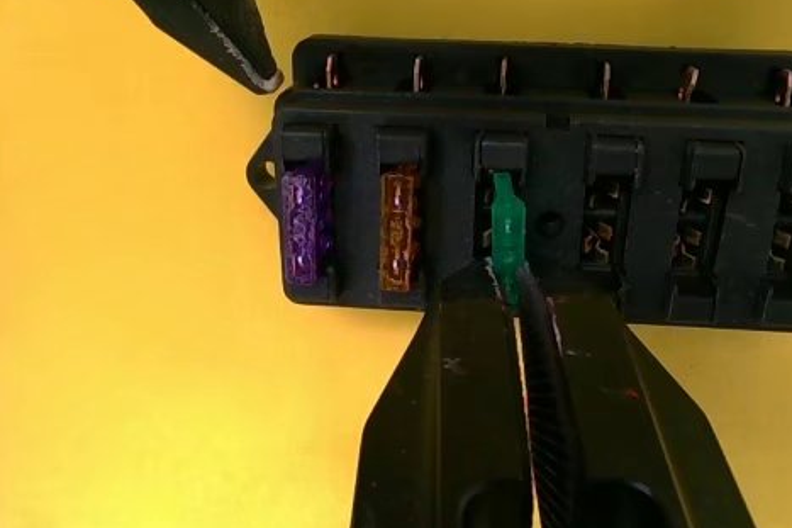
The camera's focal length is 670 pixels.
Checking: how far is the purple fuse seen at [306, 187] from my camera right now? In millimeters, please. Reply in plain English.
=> Measured from the camera, the purple fuse seen at [306, 187] is 105 mm away.
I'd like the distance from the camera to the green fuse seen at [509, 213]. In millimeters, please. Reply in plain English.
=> The green fuse seen at [509, 213] lies at roughly 102 mm from the camera.
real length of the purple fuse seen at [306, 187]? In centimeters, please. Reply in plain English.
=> The longest visible dimension of the purple fuse seen at [306, 187] is 2.0 cm.
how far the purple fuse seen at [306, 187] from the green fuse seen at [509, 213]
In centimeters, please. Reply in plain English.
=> Taking depth into account, the purple fuse seen at [306, 187] and the green fuse seen at [509, 213] are 3.2 cm apart.
